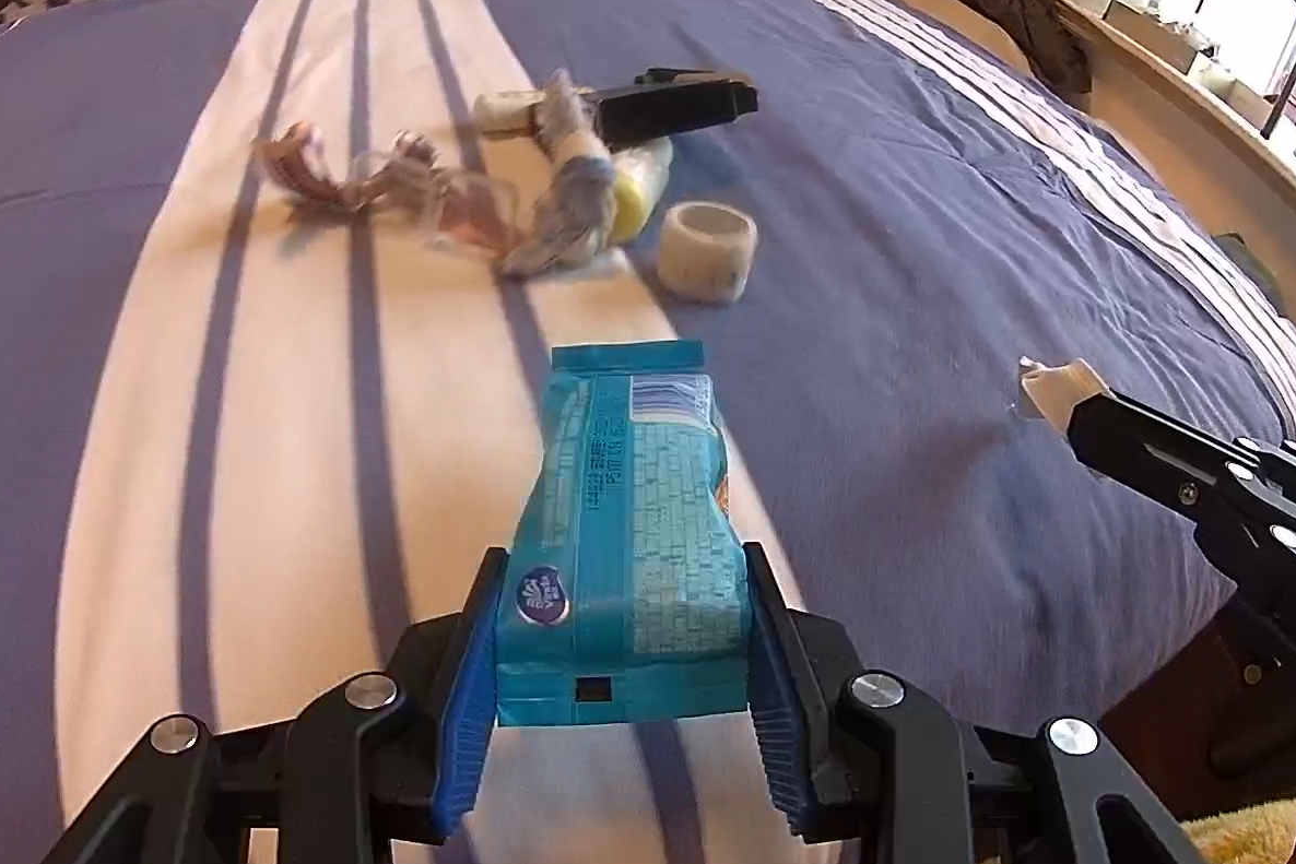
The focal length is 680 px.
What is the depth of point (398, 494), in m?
0.169
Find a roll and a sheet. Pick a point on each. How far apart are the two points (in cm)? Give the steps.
Roll: at (707, 251), depth ≈ 22.7 cm
Sheet: at (106, 438), depth ≈ 16.4 cm
Difference in the image plane ≈ 20.0 cm
Depth difference = 22.7 − 16.4 = 6.3 cm
Total distance = √(difference in the image plane² + depth difference²) = √(20.0² + 6.3²) = 21.0 cm
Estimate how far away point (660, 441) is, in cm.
12.7
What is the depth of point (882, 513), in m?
0.188
